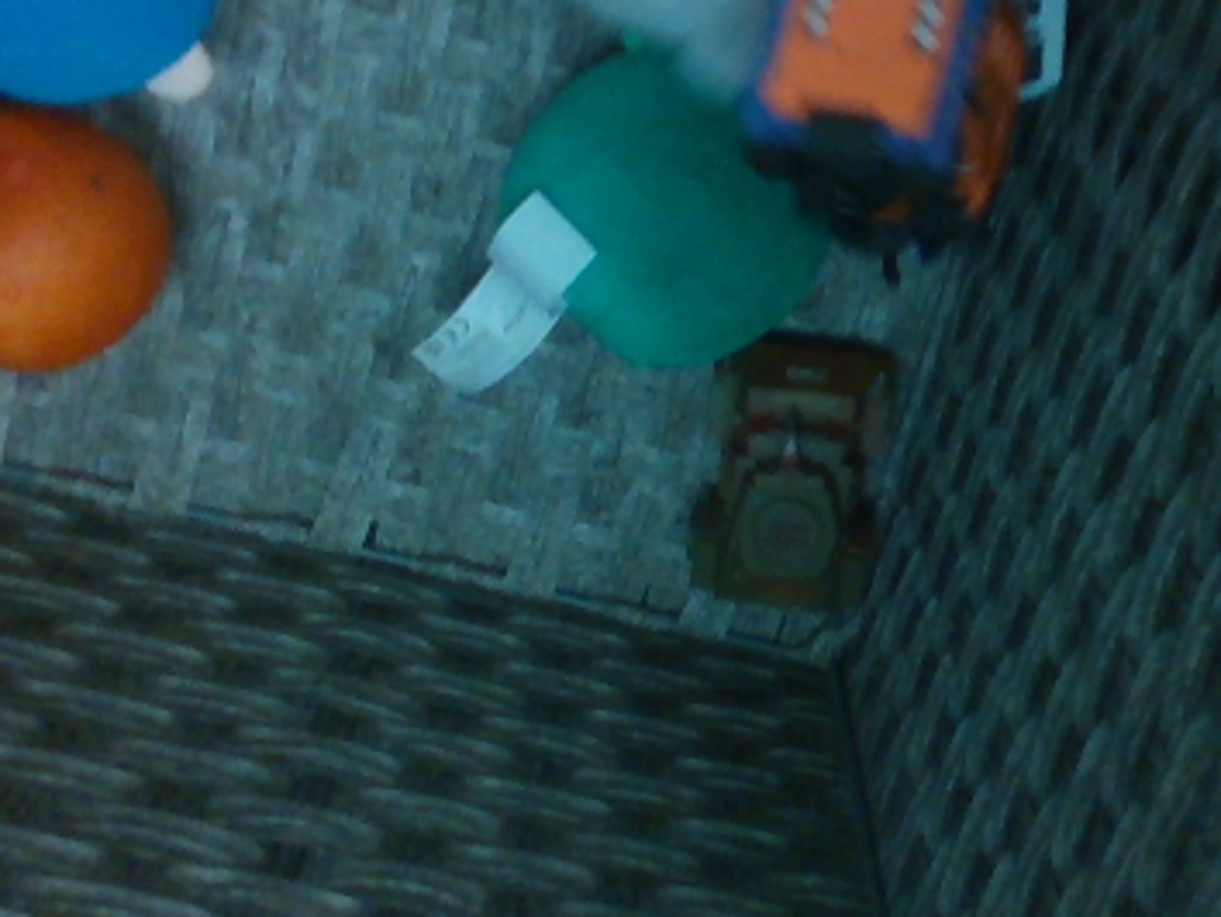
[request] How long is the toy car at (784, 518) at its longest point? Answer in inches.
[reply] 3.0
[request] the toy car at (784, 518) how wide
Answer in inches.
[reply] 1.6
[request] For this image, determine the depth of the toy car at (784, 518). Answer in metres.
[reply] 0.569
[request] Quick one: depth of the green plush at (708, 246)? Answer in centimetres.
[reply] 52.5
